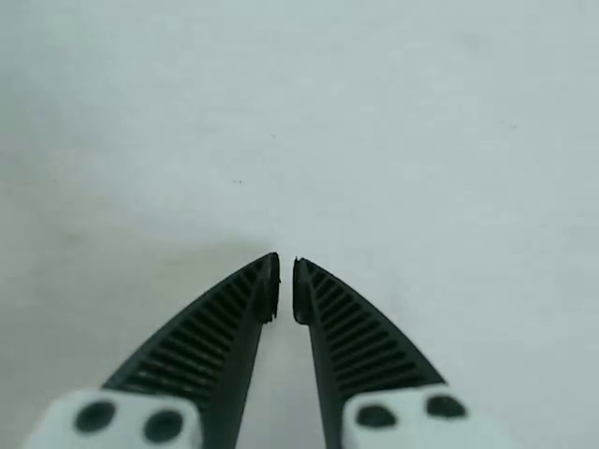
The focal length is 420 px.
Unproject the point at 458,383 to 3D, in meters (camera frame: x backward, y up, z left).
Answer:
(-0.147, -0.055, -0.052)

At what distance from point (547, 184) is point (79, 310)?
160mm

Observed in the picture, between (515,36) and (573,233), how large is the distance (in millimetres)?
68

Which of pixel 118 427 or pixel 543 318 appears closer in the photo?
pixel 118 427

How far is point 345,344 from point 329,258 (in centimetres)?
4.7

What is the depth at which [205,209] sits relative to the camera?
0.14 meters

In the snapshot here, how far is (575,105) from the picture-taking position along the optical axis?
13.9 cm

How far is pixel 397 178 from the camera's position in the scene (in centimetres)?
13.9

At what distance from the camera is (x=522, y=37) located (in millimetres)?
137

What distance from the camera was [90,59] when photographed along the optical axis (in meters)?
0.13

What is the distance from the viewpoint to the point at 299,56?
5.28 inches

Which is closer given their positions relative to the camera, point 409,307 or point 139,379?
point 139,379

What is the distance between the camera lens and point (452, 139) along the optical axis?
139 mm

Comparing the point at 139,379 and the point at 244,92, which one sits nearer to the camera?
the point at 139,379

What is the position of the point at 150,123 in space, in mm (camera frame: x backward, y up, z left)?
(-134, 32, 50)

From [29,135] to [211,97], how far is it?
58 mm

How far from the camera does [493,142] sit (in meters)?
0.14

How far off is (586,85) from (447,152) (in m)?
0.05

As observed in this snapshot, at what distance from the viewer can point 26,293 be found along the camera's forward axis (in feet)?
0.45

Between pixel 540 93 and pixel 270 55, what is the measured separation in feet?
0.29

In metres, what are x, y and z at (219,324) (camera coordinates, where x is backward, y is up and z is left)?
(-0.102, -0.024, 0.021)
